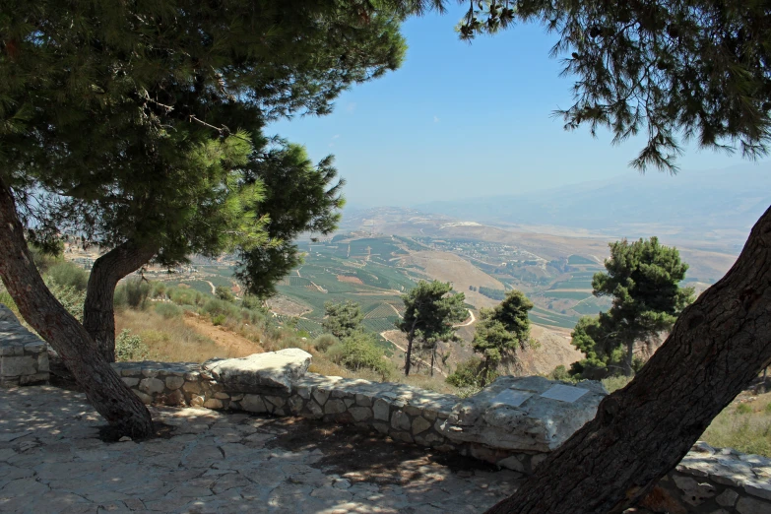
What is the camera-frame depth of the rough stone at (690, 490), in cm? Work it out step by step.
Opposite edges: (672, 477), (714, 492)
Actual span across the view ≈ 29.2 cm
Span in pixels = sqrt((714 - 672)^2 + (492 - 477)^2) = 45 px
Focal length ≈ 470 px
Depth = focal length * actual span / span in pixels = 470 * 29.2 / 45 = 305.0 cm
